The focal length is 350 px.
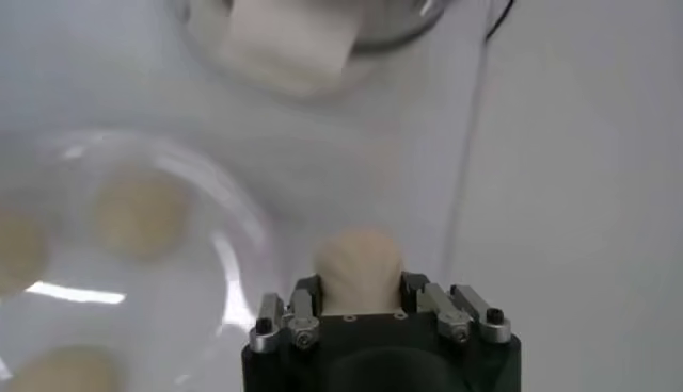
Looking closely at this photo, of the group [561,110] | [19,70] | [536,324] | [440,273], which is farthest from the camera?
[561,110]

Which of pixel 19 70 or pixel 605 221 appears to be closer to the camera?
pixel 19 70

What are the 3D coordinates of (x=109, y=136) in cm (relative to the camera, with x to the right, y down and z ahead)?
(-22.8, -6.4, 33.7)

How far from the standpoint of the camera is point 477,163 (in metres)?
0.549

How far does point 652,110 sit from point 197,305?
3.161 ft

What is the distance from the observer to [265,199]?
41.8cm

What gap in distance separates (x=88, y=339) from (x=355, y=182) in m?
0.335

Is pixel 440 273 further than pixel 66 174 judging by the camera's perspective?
Yes

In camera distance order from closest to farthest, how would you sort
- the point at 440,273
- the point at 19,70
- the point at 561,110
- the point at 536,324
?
the point at 19,70 < the point at 440,273 < the point at 536,324 < the point at 561,110

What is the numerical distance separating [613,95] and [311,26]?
0.739 meters

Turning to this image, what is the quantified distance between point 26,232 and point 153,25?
0.243 metres

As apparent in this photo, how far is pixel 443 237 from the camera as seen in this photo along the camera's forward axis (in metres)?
0.520

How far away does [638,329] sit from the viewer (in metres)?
0.700

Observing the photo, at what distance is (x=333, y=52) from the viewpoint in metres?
0.244

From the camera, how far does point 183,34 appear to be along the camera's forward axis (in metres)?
0.390

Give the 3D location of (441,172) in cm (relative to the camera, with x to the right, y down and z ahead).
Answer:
(14.5, -4.6, 52.7)

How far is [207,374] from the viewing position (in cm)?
37.6

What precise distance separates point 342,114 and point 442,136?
166 millimetres

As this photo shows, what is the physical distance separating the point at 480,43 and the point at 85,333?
65.2cm

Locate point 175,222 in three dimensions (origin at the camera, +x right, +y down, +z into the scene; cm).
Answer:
(-17.8, 2.1, 36.9)

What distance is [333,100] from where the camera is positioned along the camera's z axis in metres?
0.462

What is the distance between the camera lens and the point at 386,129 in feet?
1.617
